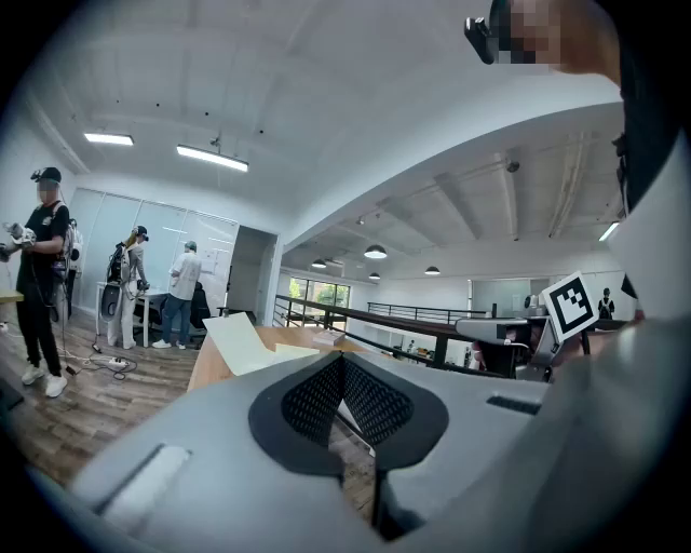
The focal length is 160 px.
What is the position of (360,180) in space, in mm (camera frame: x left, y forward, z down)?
(-200, 1682, -1017)

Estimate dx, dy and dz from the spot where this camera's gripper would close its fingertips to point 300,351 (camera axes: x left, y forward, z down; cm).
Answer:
(22.3, 66.4, 36.3)

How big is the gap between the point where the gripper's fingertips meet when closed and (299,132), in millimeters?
3245

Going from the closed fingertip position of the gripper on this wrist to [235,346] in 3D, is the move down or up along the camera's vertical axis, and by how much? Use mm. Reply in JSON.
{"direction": "down", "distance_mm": 269}

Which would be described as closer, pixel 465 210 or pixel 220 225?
pixel 220 225

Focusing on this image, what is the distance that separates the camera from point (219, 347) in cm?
50.1

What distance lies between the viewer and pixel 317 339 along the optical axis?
3.546 ft

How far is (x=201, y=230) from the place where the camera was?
2.495 meters

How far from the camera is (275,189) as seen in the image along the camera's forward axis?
133.85 inches

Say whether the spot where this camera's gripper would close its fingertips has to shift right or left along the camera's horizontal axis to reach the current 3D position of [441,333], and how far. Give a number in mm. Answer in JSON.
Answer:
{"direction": "right", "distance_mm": 536}

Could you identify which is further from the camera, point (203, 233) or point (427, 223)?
point (427, 223)

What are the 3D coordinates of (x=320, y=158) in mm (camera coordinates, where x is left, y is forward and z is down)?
(427, 2750, -2184)

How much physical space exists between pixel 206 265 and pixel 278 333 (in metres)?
2.559

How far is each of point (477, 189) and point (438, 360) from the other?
12.770 feet

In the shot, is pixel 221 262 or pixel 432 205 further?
pixel 432 205

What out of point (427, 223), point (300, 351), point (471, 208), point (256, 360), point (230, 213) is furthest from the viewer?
point (427, 223)

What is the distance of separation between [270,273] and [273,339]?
259.3 centimetres

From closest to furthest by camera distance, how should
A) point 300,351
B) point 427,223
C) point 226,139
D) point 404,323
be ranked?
point 300,351 → point 404,323 → point 226,139 → point 427,223

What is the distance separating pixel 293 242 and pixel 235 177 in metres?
1.976

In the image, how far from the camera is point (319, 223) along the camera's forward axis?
2.317 meters

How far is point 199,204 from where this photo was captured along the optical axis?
2.452m

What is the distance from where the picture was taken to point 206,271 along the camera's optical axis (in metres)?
2.543

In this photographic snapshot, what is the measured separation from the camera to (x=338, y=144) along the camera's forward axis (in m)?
2.375

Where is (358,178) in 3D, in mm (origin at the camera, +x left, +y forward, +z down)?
(-191, 1704, -1059)

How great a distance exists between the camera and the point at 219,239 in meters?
2.715

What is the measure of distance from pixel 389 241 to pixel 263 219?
162.50 inches

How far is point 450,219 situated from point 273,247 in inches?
188.90
